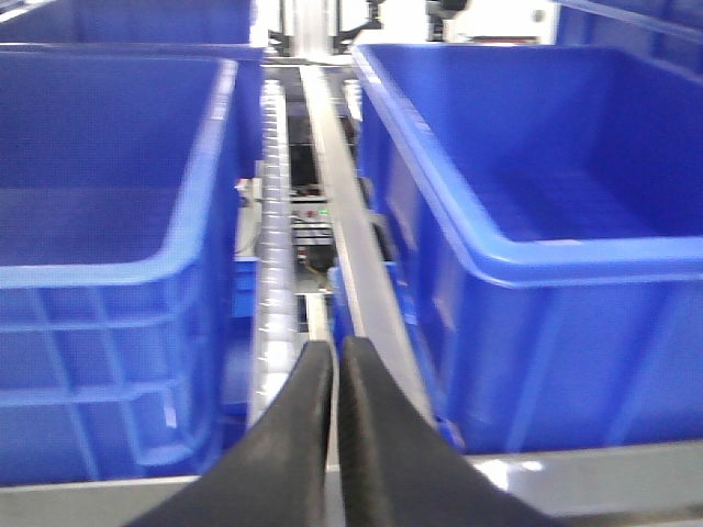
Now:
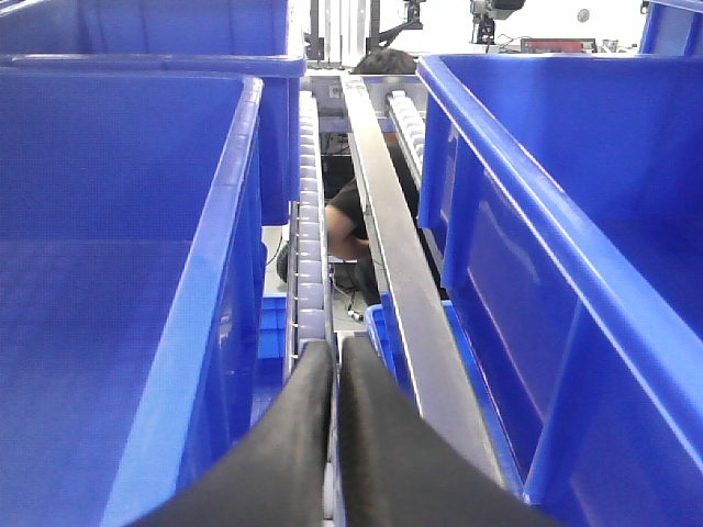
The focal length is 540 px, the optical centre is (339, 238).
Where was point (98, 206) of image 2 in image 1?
[108, 161]
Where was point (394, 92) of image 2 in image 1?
[347, 81]
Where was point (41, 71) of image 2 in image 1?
[66, 56]
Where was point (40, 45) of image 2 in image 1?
[45, 39]
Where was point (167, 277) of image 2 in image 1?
[164, 212]
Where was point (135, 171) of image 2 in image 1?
[137, 133]
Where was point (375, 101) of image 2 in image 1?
[331, 89]
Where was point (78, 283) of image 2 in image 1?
[96, 217]
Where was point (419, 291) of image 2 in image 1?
[346, 206]
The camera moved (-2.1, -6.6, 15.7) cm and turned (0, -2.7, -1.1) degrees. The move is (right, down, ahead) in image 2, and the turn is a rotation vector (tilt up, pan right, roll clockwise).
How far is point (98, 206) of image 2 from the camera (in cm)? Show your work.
In image 1: (108, 161)
Lens distortion: small
Without the rotation = (108, 161) rotated by (0, 2.7, 1.1) degrees = (139, 158)
Disparity in y = 158 - 206 = -48 px
Pixels from centre = 158 - 238 = -80 px
Depth = (focal length * move down - pixels from centre * move ahead) / disparity = (540 * (-6.6) - (-80) * 15.7) / (-48) = (-3564 - (-1256)) / (-48) = -2308 / (-48) = 48.1 cm
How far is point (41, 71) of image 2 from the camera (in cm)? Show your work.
In image 1: (66, 56)
Lens distortion: small
Without the rotation = (66, 56) rotated by (0, 2.7, 1.1) degrees = (101, 55)
Disparity in x = 101 - 41 = 60 px
Pixels from centre = 101 - 339 = -238 px
Depth = (focal length * move right - pixels from centre * move ahead) / disparity = (540 * (-2.1) - (-238) * 15.7) / 60 = (-1134 - (-3736.6)) / 60 = 2602.6 / 60 = 43.4 cm
